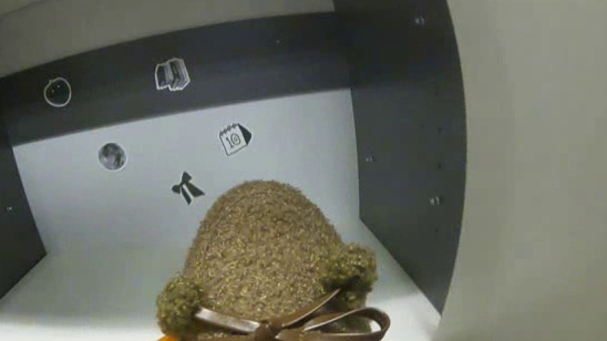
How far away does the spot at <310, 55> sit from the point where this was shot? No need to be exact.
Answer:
around 45 centimetres
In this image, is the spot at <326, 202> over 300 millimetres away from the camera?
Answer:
yep
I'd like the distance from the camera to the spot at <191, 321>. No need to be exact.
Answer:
around 11 centimetres
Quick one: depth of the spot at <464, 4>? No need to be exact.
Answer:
around 17 centimetres
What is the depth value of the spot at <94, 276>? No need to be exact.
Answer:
around 36 centimetres
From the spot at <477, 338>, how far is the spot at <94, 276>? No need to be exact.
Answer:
around 42 centimetres
